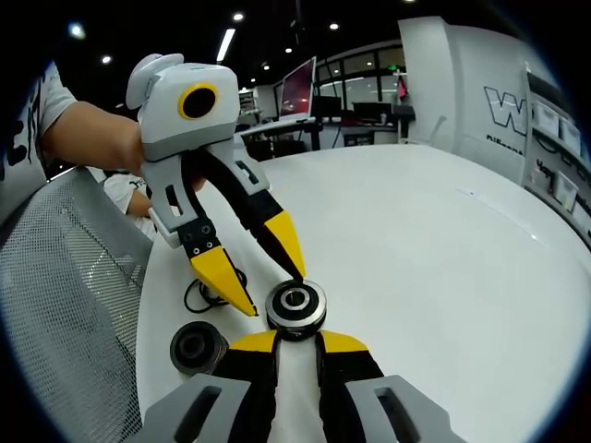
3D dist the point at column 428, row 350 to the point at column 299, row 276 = 0.11 m
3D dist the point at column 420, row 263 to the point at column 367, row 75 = 3.85 m
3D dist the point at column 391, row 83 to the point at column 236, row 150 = 3.45 m
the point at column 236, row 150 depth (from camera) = 0.14 m
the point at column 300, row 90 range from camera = 0.58 m
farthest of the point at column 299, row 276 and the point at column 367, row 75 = the point at column 367, row 75
